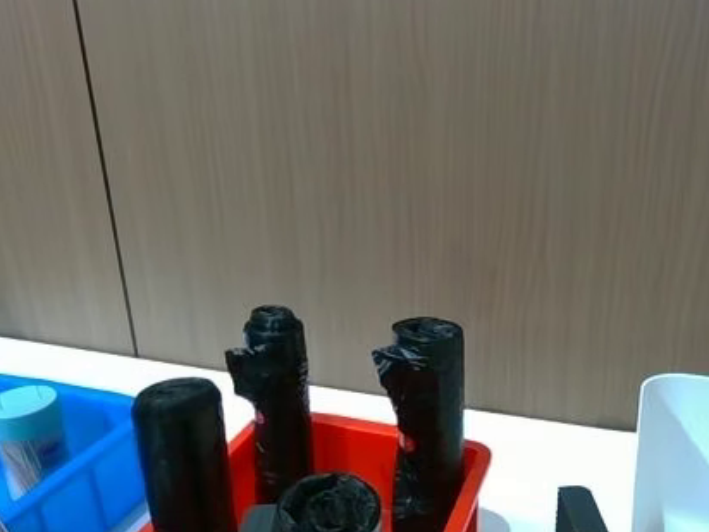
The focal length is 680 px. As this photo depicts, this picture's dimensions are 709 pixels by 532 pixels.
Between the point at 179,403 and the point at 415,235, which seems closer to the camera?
the point at 179,403

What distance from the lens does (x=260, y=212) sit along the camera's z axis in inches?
25.92

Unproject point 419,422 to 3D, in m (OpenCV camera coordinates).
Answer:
(0.040, 0.097, 0.412)

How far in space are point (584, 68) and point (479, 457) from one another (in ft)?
0.988

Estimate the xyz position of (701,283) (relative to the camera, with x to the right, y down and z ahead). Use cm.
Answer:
(27.9, 1.4, 52.4)

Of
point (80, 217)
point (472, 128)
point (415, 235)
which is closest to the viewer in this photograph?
point (472, 128)

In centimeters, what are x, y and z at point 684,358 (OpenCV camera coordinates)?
(27.8, 7.8, 54.8)

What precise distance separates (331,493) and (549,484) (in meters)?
0.315

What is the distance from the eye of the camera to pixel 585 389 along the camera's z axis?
1.936 ft

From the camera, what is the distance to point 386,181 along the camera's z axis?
60.1 centimetres

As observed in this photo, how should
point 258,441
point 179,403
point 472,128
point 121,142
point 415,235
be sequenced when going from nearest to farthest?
point 179,403 < point 258,441 < point 472,128 < point 415,235 < point 121,142

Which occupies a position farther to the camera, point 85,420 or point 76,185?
point 76,185

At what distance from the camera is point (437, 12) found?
0.542 metres

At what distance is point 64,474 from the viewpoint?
1.465 feet

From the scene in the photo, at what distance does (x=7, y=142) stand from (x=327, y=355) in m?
0.407

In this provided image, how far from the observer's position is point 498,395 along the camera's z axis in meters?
0.624

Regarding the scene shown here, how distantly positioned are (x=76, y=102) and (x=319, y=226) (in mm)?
277

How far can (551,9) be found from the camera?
0.509 m

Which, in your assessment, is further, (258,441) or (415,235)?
(415,235)

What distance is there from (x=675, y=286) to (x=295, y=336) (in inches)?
12.33

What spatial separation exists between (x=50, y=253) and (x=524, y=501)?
0.569m

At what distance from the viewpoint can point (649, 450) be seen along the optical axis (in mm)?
440

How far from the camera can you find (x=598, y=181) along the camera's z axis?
0.533m
